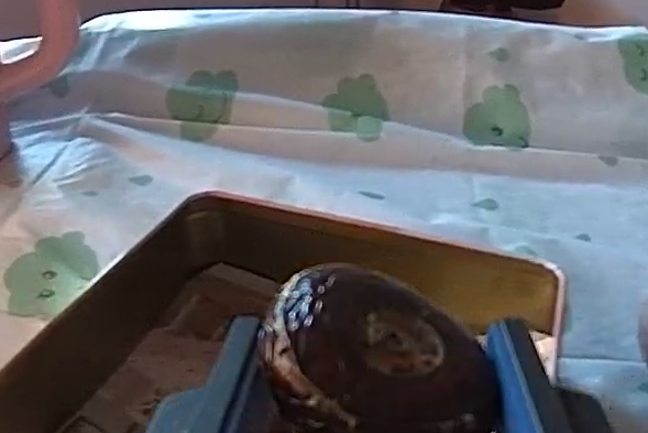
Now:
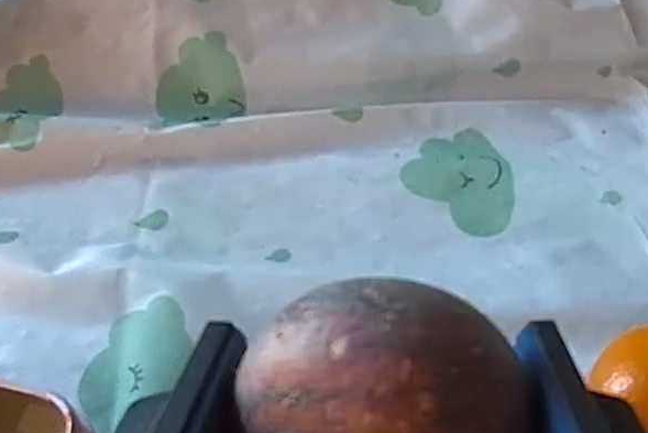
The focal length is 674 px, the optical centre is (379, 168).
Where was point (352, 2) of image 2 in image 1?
[607, 83]
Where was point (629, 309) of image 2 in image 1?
out of view
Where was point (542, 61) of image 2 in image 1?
out of view
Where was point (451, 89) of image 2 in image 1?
out of view
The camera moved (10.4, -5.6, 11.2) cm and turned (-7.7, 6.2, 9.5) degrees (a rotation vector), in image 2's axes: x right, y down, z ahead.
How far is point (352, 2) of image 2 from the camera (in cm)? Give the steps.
In image 1: (607, 83)
Lens distortion: too large to triangulate
Depth ≈ 32.8 cm
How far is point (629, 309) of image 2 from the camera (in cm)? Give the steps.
In image 1: out of view, so can't triangulate
Depth ≈ 20.4 cm
